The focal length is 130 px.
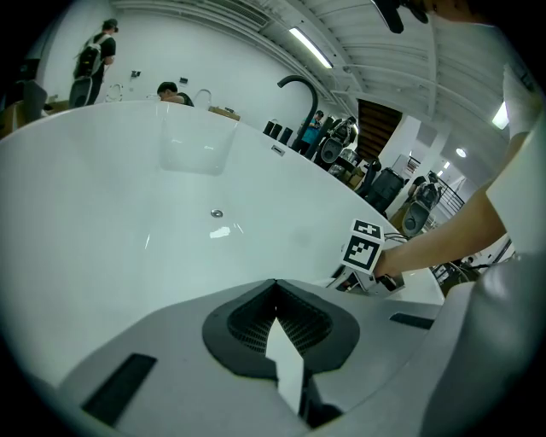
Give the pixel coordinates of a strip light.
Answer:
(309, 47)

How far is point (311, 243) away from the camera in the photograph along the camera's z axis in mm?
423

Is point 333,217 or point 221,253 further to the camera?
point 221,253

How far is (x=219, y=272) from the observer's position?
44.3 cm

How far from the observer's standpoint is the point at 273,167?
585 mm

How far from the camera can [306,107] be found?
126.27 inches

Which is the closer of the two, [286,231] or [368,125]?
[286,231]

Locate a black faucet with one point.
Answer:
[296,78]

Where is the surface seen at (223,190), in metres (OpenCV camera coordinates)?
(-0.349, -0.196, 0.861)

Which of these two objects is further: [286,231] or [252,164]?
[252,164]

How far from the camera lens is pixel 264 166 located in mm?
635

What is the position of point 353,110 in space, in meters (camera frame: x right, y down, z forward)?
(2.614, -3.550, 3.087)

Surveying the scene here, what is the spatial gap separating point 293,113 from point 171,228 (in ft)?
14.007

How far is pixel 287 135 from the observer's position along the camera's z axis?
57.9 cm

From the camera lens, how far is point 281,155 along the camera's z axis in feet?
1.819

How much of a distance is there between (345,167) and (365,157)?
2.833 metres

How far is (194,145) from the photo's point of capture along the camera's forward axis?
80.1 centimetres

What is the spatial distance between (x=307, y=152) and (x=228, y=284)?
0.599 m

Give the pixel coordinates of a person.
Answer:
(93, 53)

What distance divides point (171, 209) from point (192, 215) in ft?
0.371
